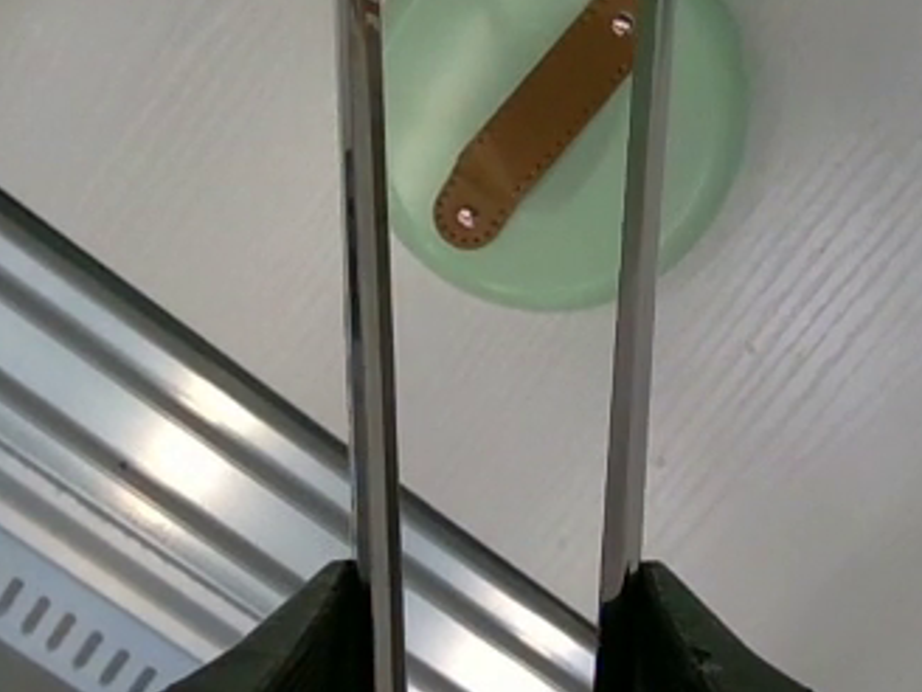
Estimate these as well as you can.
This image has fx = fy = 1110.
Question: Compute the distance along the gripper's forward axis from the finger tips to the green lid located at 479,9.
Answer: 183 millimetres forward.

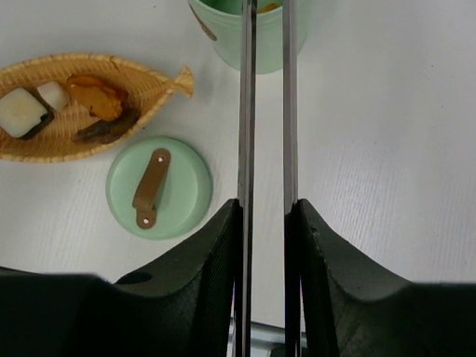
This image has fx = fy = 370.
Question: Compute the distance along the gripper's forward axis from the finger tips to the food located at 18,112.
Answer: 181 millimetres forward.

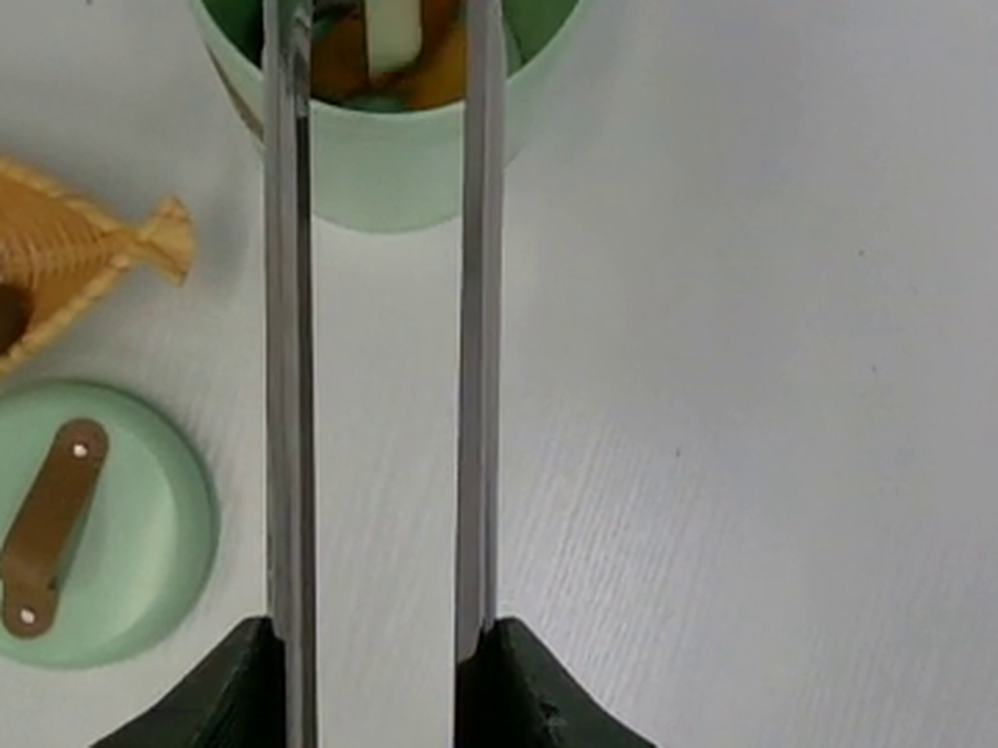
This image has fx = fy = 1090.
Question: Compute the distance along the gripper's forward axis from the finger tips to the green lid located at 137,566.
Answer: 149 millimetres forward.

